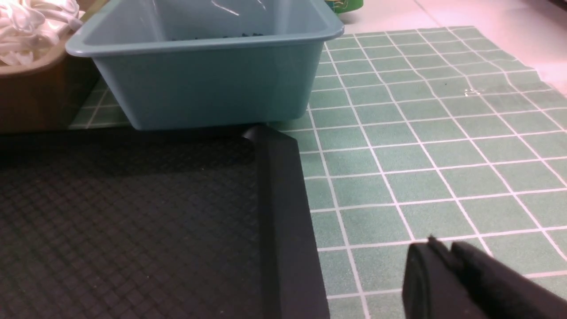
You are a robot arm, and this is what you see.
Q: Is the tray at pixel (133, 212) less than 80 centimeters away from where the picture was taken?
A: Yep.
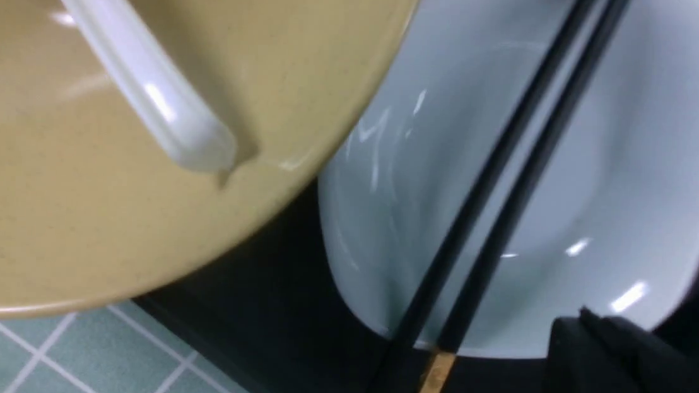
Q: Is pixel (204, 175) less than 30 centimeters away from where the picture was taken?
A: Yep.
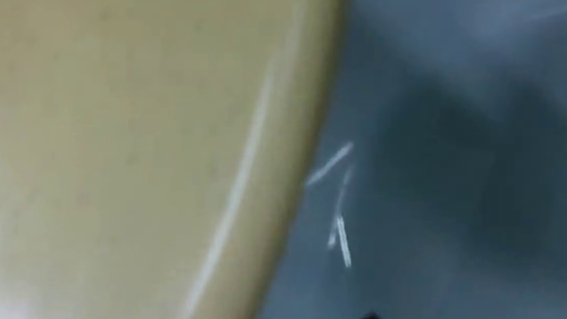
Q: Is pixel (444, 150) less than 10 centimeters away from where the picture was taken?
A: Nope.
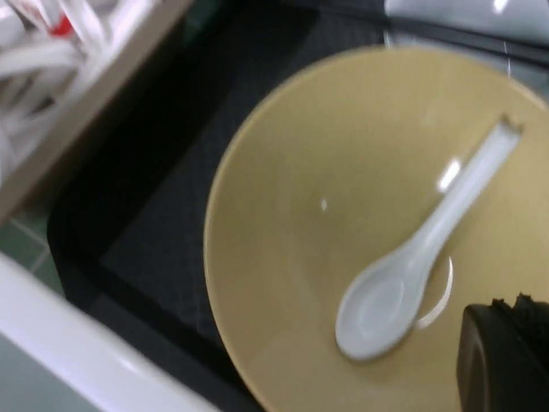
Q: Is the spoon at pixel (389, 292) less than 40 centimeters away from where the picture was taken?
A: Yep.
